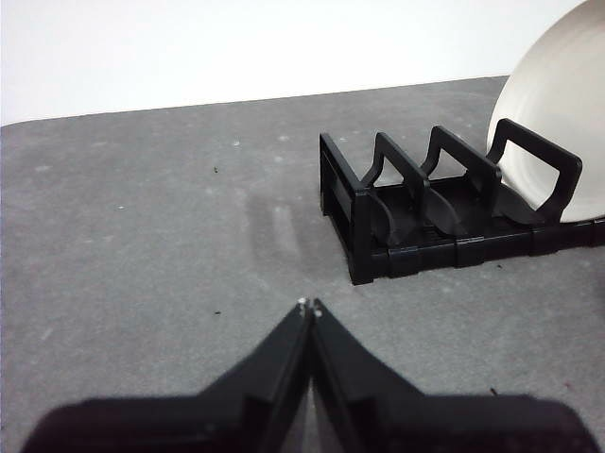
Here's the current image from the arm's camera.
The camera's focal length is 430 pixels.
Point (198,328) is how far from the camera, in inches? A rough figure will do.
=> 12
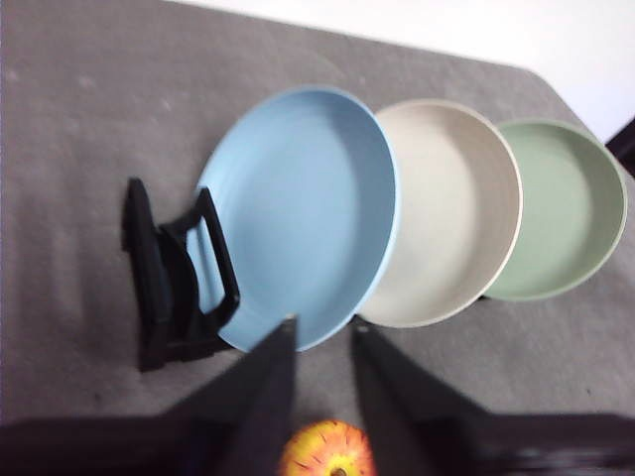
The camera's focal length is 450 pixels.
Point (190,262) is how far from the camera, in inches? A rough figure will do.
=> 15
